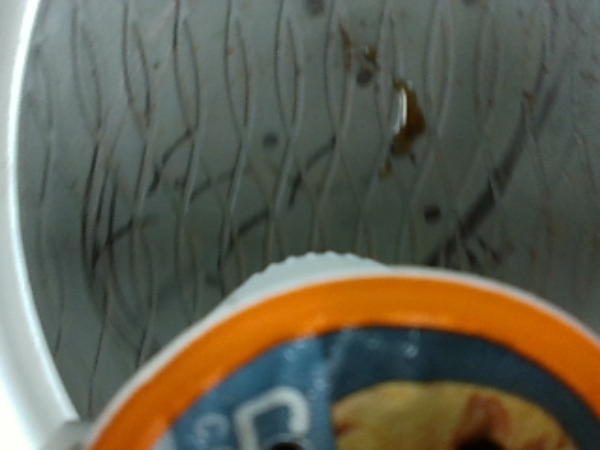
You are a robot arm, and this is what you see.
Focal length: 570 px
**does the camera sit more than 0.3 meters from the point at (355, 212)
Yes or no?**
no

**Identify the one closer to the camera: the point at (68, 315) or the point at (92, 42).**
the point at (92, 42)

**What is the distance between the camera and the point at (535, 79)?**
about 0.116 meters

